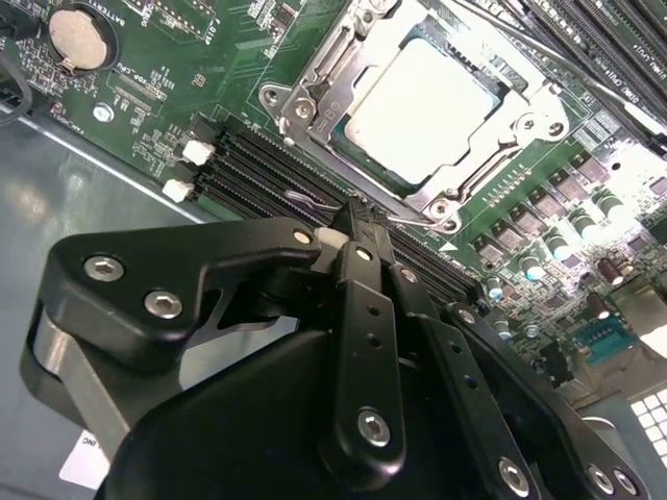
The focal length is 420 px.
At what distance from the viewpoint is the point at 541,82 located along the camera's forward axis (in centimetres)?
14.6

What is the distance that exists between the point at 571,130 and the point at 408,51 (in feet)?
0.24

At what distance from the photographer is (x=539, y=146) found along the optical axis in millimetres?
161

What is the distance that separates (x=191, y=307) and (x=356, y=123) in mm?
104

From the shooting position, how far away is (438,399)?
0.266ft

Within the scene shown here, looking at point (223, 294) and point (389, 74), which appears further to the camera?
point (389, 74)

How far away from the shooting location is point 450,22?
13.5 cm

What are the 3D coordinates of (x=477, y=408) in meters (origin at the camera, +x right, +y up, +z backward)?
(0.027, -0.030, -0.076)

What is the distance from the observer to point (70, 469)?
0.330ft

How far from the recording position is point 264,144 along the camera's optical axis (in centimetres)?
16.5

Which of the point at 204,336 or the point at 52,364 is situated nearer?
the point at 52,364

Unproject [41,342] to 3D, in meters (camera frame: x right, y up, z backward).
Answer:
(-0.051, -0.016, -0.072)

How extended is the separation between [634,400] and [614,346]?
1.05 inches

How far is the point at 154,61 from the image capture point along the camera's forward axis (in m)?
0.15

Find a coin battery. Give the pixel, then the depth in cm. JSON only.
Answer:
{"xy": [80, 38], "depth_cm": 14.4}

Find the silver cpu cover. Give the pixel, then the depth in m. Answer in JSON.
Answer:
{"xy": [314, 93], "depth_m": 0.151}

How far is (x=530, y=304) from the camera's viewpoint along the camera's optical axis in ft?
0.69

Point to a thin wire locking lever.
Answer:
[303,198]

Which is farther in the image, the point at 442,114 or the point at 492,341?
the point at 442,114

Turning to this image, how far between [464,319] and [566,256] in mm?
96
